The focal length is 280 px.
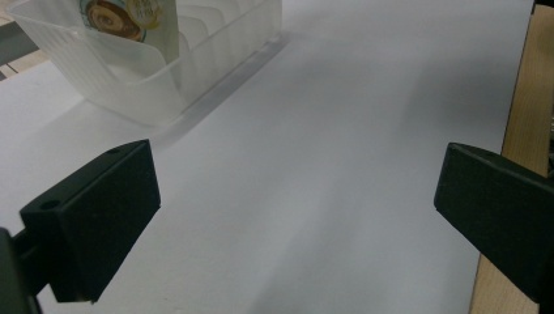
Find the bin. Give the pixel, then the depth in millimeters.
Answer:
(216,39), 251 millimeters

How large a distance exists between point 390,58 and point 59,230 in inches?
12.24

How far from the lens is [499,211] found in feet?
0.228

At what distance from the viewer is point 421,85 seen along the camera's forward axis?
258mm

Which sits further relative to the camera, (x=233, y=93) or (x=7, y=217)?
(x=233, y=93)

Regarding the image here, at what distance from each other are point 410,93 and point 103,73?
9.97 inches

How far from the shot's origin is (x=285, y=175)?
0.660 feet

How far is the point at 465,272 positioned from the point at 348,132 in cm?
11.9

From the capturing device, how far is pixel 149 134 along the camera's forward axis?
24.7cm

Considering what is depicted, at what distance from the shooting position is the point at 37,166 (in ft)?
0.765

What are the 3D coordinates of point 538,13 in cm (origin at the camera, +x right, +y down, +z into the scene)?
(30.4, -16.7, 32.9)

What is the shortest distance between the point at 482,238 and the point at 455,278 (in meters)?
0.088

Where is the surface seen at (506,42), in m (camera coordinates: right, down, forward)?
(0.239, -0.120, 0.293)

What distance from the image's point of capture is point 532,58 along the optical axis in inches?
10.62

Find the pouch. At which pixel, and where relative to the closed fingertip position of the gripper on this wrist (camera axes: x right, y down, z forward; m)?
(132, 20), offset (-0.126, -0.112, 0.114)

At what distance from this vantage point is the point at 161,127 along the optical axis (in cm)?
25.1

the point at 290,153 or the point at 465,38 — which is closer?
the point at 290,153

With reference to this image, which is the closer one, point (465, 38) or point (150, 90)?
point (150, 90)

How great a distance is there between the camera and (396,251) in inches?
6.16
